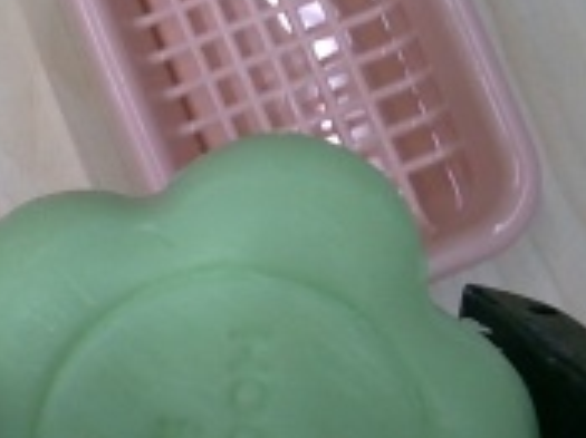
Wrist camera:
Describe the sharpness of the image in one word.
Blurry
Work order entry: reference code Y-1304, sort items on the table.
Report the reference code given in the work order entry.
The reference code is Y-1304.
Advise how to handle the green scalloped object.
Grip it gently but securely around its scalloped edges so it doesn't slip or get dented.
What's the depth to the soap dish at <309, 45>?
0.192 meters
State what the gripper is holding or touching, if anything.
Possibly the green scalloped object
